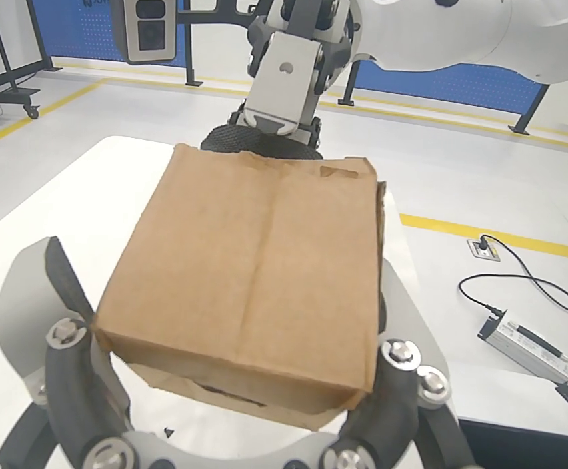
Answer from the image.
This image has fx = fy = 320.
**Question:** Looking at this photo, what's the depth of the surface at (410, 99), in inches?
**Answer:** 122.2 inches

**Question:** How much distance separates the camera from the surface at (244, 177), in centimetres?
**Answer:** 11.8 centimetres

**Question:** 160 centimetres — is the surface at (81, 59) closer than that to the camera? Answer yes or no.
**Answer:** no

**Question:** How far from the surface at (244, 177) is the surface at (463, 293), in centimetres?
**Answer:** 146.1 centimetres

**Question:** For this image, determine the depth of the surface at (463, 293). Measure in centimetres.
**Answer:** 135.9 centimetres

